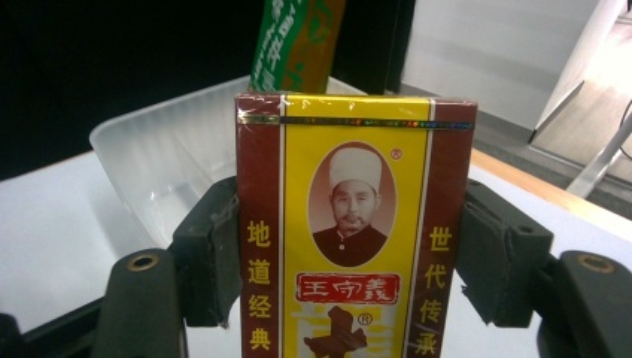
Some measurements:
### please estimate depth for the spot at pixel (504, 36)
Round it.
1.4 metres.

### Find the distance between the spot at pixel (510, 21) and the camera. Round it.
1.3 metres.

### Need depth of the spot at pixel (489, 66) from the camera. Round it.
1.5 metres.

